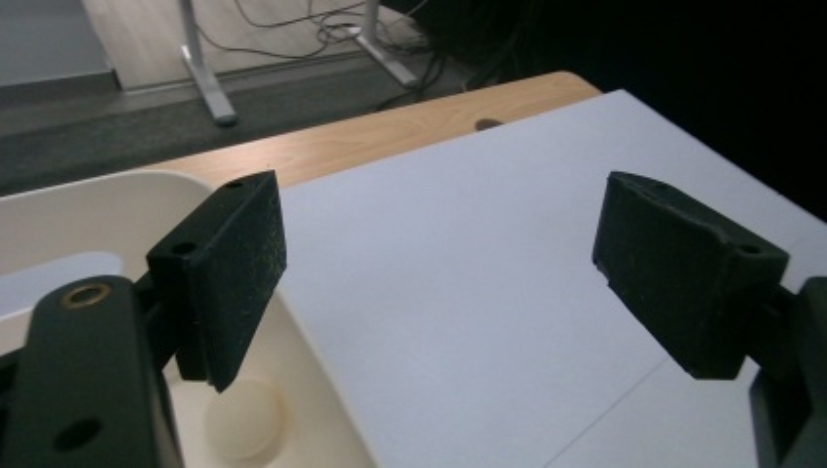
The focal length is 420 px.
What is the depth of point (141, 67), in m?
1.67
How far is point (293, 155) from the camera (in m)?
0.46
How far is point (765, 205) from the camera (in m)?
0.51
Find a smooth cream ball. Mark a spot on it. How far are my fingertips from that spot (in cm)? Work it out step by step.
Where the fingertips would meet: pixel (431, 215), depth ≈ 10.8 cm
Smooth cream ball: pixel (242, 418), depth ≈ 24.8 cm
Forward = object depth − fingertip depth = 24.8 − 10.8 = 14.0 cm
Right of the fingertips ≈ -10.5 cm
Down from the fingertips ≈ 11.3 cm
Distance = √(forward² + right² + down²) = √(14.0² + (-10.5)² + 11.3²) = 20.8 cm
